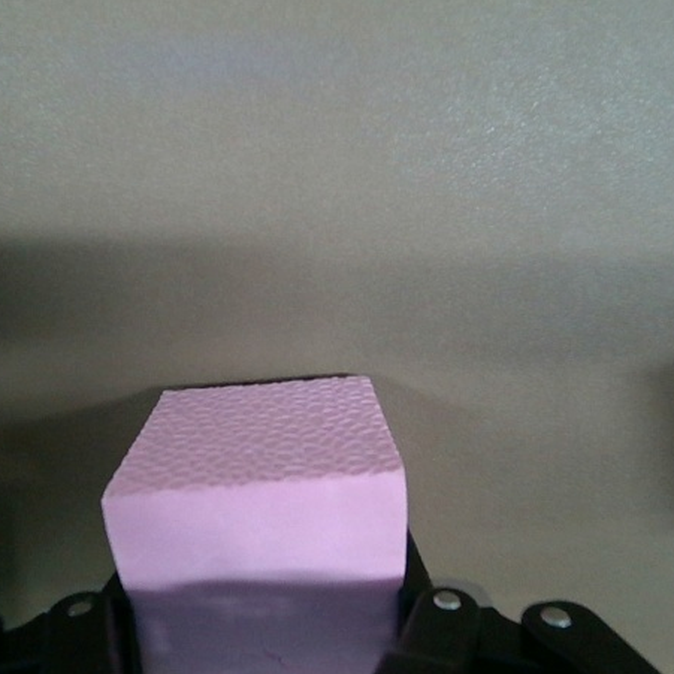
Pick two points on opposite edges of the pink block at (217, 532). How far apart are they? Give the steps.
True size ≈ 5.6 cm
Edge pixels: (108, 532), (405, 532)
Apparent size = 405 − 108 = 297 px
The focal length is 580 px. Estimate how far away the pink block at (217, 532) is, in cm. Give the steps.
Distance = focal length × true size ÷ apparent size = 580 × 5.6 ÷ 297 = 10.9 cm
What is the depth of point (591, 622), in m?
0.104
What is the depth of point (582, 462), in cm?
18.2
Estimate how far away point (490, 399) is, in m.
0.176
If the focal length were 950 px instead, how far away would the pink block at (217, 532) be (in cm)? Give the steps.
Distance = focal length × true size ÷ apparent size = 950 × 5.6 ÷ 297 = 17.9 cm
